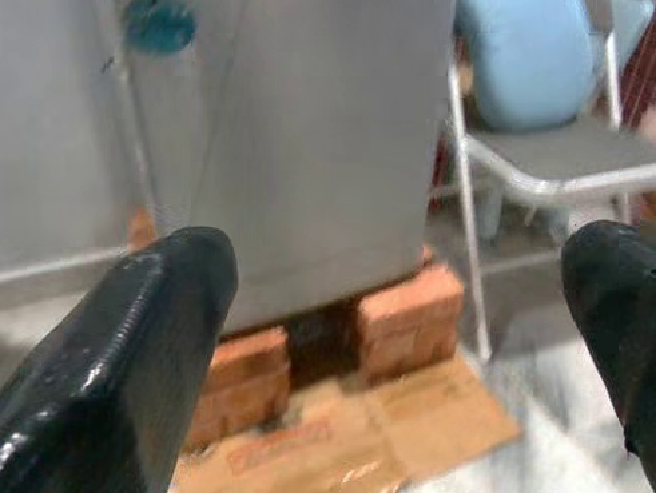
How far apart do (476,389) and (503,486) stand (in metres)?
0.19

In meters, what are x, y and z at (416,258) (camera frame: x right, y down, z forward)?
(0.163, 0.023, 0.992)

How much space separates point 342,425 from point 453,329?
0.916 feet

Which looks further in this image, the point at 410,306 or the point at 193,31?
the point at 410,306

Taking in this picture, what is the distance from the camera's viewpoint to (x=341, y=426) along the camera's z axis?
99.3 cm

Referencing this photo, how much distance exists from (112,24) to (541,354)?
98.4 cm

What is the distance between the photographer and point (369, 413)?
1.01 m

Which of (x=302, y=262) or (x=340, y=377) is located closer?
(x=302, y=262)

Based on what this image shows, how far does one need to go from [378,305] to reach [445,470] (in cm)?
30.3

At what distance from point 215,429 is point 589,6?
44.09 inches

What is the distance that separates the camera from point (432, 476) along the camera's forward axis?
3.015 feet

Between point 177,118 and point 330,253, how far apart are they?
33.9 cm

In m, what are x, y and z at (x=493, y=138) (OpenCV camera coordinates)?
(0.327, -0.212, 1.043)

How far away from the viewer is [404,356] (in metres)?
1.04

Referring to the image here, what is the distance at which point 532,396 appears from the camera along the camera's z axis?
104.1 cm

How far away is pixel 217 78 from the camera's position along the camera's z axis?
654 mm

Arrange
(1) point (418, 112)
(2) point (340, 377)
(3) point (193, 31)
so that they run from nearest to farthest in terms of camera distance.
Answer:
(3) point (193, 31)
(1) point (418, 112)
(2) point (340, 377)

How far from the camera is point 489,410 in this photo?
101.3 centimetres

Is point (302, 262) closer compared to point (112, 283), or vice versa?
point (112, 283)

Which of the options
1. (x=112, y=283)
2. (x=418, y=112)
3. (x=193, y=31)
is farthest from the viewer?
(x=418, y=112)

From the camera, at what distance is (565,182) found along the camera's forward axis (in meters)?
0.90

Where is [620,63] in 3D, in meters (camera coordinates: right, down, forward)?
(0.709, -0.443, 1.248)

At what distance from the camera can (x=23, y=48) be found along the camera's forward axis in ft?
3.20
